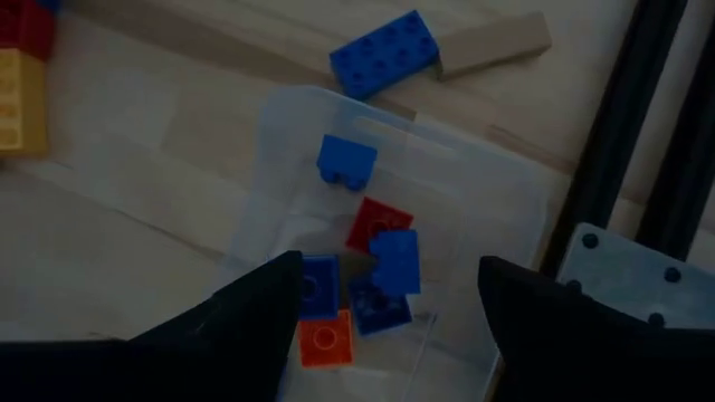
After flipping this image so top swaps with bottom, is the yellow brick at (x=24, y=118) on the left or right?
Left
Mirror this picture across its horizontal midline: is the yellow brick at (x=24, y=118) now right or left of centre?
Left
